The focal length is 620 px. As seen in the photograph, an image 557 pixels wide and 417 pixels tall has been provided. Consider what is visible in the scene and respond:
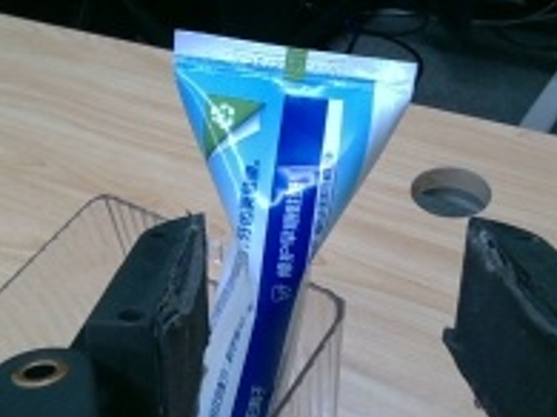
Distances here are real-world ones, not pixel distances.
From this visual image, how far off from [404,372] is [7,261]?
0.818 ft

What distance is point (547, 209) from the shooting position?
0.372m

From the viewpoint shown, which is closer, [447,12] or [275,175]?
[275,175]

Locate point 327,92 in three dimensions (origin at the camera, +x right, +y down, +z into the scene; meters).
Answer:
(0.012, -0.027, 0.150)

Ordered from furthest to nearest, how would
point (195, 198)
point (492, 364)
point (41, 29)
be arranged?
point (41, 29)
point (195, 198)
point (492, 364)

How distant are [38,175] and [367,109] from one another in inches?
14.03

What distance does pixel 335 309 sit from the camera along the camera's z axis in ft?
0.606

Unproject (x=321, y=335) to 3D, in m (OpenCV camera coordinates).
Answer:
(0.014, 0.040, 0.194)

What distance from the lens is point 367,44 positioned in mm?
1788

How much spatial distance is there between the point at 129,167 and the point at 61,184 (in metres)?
0.049

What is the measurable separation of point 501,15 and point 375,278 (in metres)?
1.708

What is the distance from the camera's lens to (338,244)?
36.7cm

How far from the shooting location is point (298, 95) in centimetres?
15.0

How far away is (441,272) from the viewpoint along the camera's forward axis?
1.123ft

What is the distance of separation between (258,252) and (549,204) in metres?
0.281

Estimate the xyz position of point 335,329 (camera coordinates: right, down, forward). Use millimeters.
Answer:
(17, 36, 179)

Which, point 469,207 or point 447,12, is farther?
point 447,12

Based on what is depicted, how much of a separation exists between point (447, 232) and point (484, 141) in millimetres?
95

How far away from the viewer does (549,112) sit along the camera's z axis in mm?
1438

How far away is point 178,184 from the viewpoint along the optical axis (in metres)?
0.428

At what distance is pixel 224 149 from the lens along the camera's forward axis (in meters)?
0.152

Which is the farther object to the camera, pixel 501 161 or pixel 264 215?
pixel 501 161

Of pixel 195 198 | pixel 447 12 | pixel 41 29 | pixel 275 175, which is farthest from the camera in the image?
pixel 447 12
